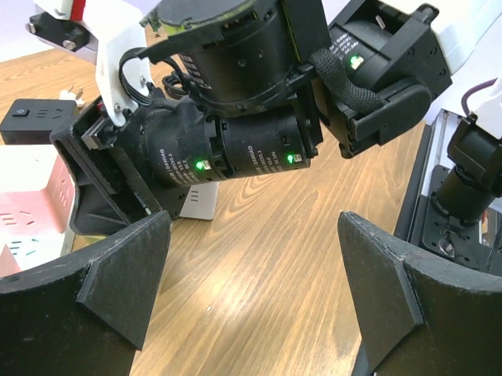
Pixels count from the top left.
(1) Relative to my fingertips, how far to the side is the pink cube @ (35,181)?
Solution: Left by 18.5 cm.
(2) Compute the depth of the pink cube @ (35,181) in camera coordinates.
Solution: 26.4 cm.
